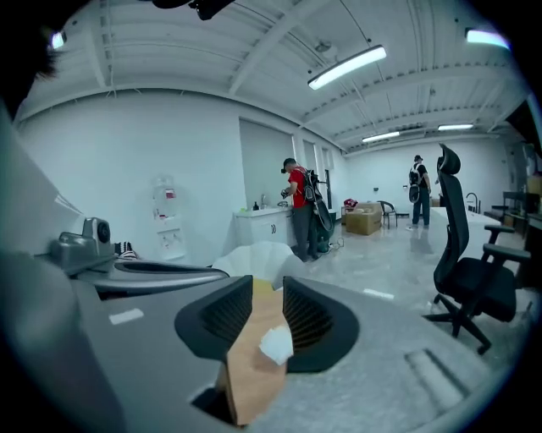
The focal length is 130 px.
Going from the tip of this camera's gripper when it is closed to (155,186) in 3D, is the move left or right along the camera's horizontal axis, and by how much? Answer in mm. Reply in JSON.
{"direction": "left", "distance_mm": 1158}

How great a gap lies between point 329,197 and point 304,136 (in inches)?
77.83

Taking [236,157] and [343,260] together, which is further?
[236,157]

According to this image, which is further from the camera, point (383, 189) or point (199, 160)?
point (383, 189)

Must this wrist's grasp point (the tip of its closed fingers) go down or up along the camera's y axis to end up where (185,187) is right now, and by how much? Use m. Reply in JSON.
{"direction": "up", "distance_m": 0.387}

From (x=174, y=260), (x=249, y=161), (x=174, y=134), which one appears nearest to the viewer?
(x=174, y=260)

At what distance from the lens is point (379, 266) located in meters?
1.212

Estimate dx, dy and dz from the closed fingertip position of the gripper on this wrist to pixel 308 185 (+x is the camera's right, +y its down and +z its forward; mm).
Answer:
(547, -423, 1522)

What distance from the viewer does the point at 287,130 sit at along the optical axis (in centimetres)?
259.6

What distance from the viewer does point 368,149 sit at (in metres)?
3.468

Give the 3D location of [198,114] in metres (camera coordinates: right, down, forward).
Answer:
(-1.016, -1.454, 1.459)

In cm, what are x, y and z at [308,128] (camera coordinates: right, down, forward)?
(102.6, -213.3, 279.7)

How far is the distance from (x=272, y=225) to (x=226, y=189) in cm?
84.1

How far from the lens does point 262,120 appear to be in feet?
7.119

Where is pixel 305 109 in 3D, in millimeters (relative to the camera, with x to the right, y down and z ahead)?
(826, -2303, 2306)

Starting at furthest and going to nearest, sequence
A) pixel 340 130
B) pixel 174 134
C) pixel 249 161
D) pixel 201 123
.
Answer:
pixel 340 130, pixel 249 161, pixel 201 123, pixel 174 134

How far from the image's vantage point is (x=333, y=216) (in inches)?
101.28

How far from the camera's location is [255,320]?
420mm

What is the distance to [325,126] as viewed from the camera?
2.968 metres

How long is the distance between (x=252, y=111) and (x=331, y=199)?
328.4cm

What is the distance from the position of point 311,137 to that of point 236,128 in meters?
2.298

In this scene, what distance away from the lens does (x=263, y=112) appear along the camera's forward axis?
2185 mm

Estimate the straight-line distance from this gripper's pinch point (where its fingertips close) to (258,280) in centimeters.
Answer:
113.5

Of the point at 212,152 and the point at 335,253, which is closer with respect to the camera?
the point at 212,152

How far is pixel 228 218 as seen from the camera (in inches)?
71.34

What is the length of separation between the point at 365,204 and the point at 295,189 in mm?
2191

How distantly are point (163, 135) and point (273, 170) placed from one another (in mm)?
1891
